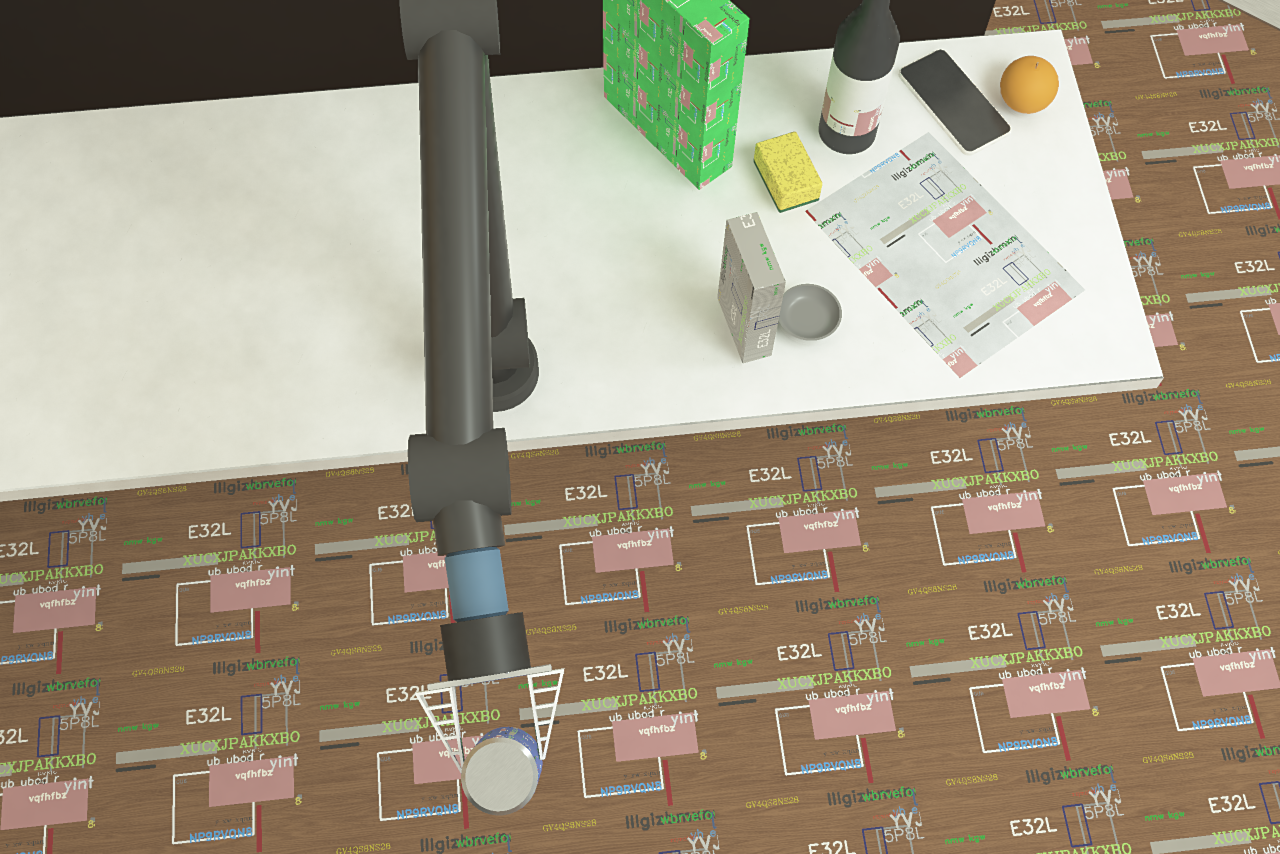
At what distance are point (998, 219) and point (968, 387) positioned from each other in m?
0.25

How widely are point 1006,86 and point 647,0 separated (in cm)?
51.9

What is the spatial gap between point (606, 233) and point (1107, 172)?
121.2 centimetres

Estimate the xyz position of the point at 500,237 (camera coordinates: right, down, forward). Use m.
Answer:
(-0.148, -0.201, 1.620)

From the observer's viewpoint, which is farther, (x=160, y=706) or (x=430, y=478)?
(x=160, y=706)

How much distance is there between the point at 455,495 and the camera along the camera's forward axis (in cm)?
136.0

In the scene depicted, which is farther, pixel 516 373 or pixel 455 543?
pixel 516 373

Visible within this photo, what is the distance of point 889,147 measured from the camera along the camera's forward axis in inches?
78.32

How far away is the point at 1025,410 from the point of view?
2525 mm

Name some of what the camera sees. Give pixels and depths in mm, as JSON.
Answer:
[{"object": "sponge", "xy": [787, 172], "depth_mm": 1923}, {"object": "bowl", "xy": [810, 312], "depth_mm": 1877}]

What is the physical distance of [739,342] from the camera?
1.83 m

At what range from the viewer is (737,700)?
7.572ft

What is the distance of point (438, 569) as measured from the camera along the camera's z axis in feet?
7.85

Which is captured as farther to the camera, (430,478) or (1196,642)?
(1196,642)

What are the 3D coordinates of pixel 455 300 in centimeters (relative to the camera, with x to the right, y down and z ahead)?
(-16.7, -11.4, 137.8)

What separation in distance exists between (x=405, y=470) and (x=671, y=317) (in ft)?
2.46

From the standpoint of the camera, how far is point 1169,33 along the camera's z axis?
287.0cm

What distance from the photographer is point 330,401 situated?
5.971ft
